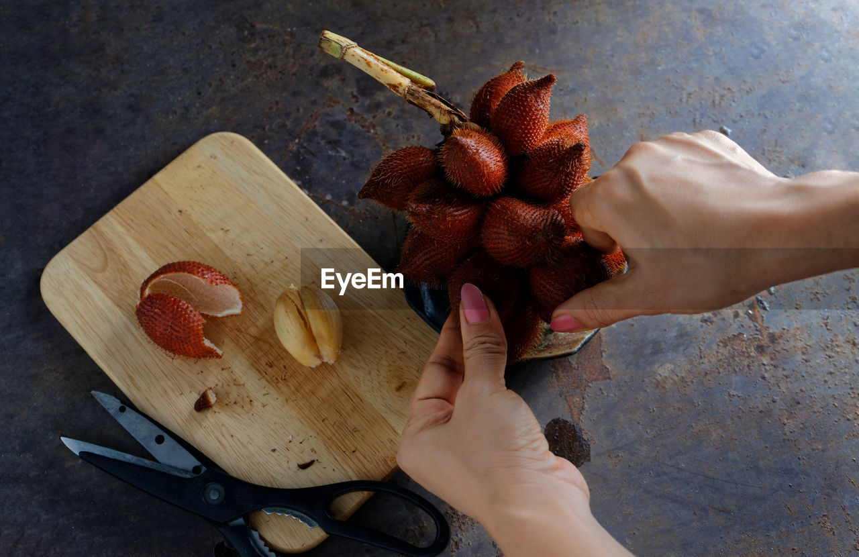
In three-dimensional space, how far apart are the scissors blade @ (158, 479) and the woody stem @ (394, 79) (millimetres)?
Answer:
about 239 mm
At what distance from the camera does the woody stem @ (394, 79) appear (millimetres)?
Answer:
about 365 mm
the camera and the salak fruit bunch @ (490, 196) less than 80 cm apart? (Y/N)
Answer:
Y
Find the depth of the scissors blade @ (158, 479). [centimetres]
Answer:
about 40.6 cm
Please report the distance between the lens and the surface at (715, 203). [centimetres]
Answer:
about 31.5 cm
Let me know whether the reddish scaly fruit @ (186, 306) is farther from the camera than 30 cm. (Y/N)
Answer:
Y
